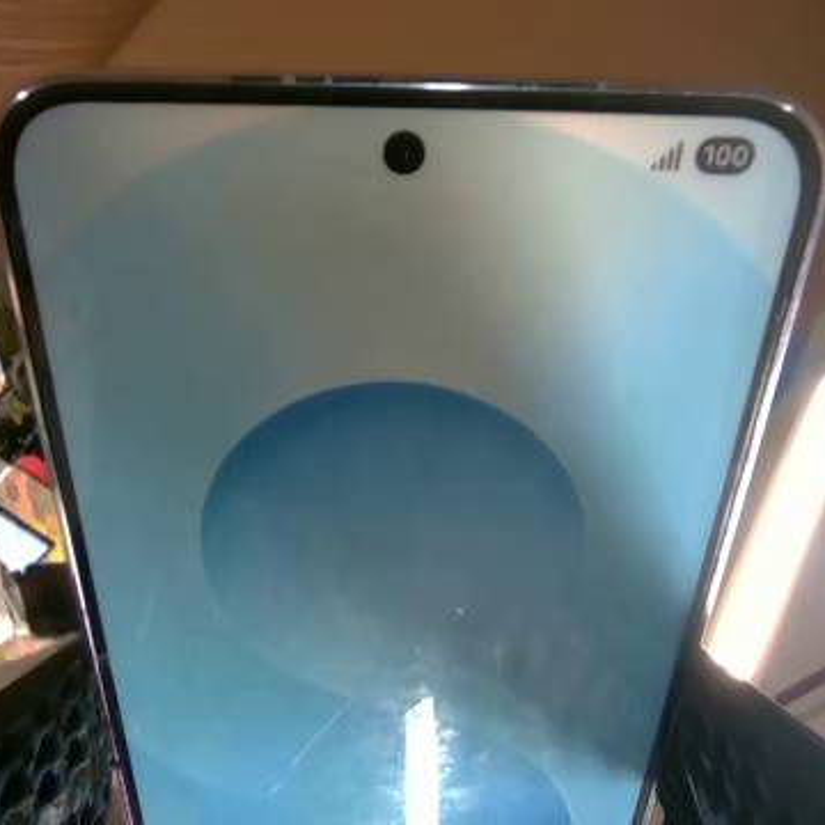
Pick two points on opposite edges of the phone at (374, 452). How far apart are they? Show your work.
Physical size ≈ 7.1 cm
Opposite edges: (49, 452), (750, 452)
Apparent size = 750 - 49 = 701 px
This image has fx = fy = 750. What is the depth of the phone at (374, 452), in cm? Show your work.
Distance from the camera = focal length × physical size / apparent size = 750 × 7.1 / 701 = 7.6 cm
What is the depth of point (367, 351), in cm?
7.1
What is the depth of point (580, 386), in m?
0.072
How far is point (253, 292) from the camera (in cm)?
6.9
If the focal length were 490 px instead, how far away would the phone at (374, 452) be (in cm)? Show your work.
Distance from the camera = focal length × physical size / apparent size = 490 × 7.1 / 701 = 5.0 cm
